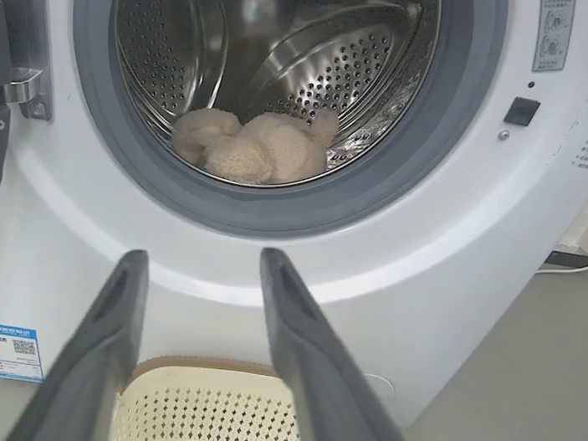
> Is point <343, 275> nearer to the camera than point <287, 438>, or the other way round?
Point <343, 275>
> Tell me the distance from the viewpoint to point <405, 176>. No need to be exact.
Approx. 41 cm
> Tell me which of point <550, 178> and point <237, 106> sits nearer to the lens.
Point <550, 178>
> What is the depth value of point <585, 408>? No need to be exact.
Approx. 80 cm
